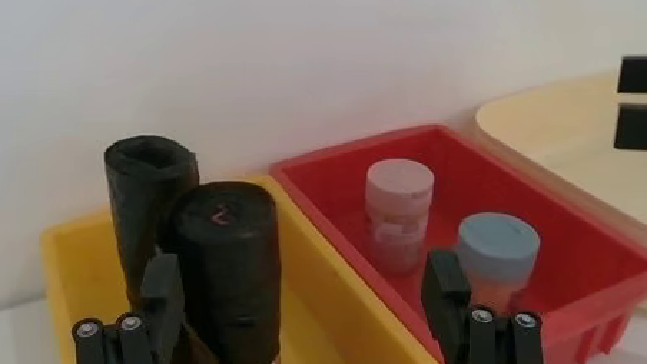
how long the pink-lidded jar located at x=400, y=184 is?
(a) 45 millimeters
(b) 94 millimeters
b
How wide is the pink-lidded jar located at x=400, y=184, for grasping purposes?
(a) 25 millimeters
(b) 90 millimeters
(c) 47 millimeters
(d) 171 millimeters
c
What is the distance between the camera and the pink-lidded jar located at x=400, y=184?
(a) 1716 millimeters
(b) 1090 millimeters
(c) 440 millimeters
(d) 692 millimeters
c
